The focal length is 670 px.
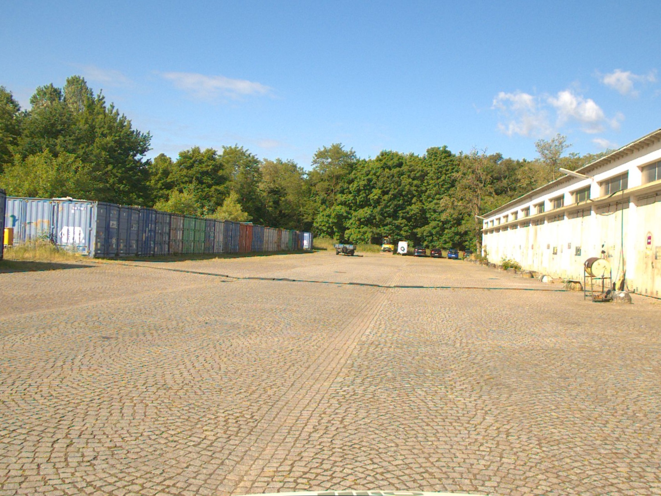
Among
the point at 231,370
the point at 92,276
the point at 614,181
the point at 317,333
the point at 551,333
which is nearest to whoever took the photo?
the point at 231,370

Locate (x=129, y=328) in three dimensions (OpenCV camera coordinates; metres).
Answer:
(-3.06, 1.17, 10.17)

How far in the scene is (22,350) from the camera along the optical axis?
26.3 ft

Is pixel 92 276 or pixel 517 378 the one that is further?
pixel 92 276

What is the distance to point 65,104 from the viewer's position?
6525cm

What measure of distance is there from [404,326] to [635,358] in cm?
450

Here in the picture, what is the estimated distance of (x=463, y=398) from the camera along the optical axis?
6650 mm

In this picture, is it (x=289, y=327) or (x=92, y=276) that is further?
(x=92, y=276)

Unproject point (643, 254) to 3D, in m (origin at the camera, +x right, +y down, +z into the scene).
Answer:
(12.03, 0.24, 25.60)

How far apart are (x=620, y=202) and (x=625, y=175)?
1.12 m

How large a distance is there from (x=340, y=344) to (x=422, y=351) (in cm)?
139

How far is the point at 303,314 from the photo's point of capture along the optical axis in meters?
13.9

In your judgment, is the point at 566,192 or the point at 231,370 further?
the point at 566,192

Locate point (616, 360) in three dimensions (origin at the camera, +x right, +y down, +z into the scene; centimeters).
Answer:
(404, 152, 942)

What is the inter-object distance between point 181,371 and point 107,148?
6962cm

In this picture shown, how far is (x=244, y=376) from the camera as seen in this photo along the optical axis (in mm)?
7352

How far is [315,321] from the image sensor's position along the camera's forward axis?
42.4 ft

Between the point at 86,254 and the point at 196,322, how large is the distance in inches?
851

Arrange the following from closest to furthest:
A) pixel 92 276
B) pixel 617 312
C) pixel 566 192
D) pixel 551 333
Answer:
1. pixel 551 333
2. pixel 617 312
3. pixel 92 276
4. pixel 566 192

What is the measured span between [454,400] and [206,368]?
2.80 metres

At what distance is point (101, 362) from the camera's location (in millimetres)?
7452

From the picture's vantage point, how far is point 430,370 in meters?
8.31

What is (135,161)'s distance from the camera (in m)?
76.0
